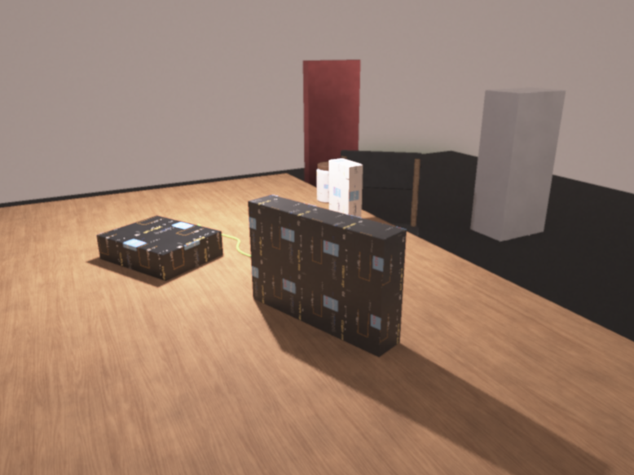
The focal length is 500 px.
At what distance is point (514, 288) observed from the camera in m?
0.994

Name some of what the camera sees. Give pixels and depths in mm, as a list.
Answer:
- box (160,246): 1056 mm

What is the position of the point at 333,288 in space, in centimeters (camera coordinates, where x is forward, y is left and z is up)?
(80.1, -2.7, -8.2)

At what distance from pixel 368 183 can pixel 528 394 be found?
2.050 m

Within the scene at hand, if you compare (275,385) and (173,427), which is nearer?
(173,427)

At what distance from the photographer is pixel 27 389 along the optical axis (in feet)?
2.306

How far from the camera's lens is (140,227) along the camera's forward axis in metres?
1.170

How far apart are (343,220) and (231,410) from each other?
321 millimetres

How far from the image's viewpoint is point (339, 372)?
73.8 cm

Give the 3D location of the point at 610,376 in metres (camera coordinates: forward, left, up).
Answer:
(0.726, -0.422, -0.200)

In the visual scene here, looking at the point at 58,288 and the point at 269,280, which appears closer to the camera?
the point at 269,280

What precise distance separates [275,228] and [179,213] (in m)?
0.692

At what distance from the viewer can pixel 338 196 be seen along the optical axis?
130.6cm

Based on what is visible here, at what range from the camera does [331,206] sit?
1346 mm

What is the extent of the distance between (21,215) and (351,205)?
3.157 ft

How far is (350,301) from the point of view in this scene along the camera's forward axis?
784 mm

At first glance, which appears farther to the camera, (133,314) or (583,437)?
(133,314)

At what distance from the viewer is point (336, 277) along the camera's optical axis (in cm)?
79.0
